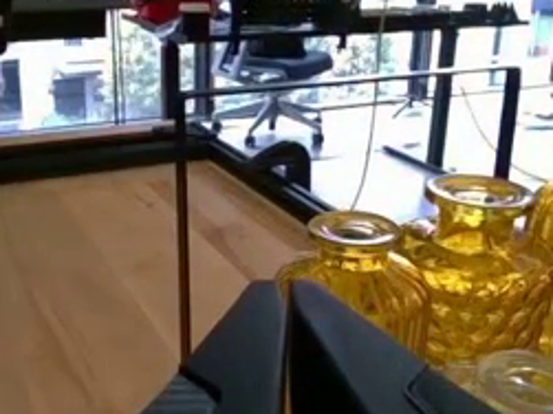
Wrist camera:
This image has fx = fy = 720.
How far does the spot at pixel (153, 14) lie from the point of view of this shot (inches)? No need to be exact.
104 in
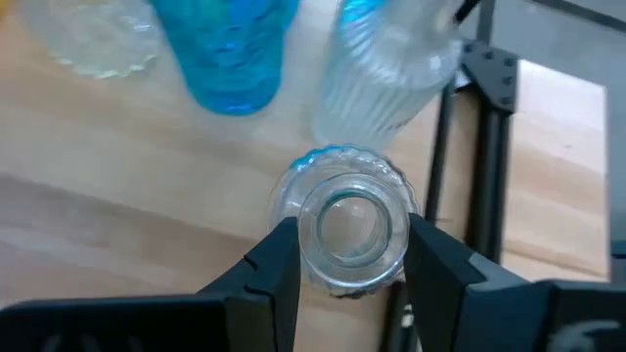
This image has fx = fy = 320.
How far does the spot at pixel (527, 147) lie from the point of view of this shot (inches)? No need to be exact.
11 in
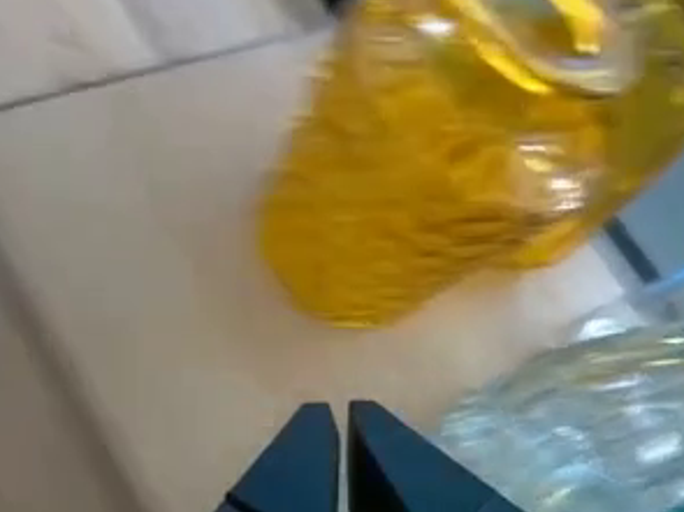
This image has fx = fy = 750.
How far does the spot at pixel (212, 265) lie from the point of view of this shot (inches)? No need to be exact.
9 in
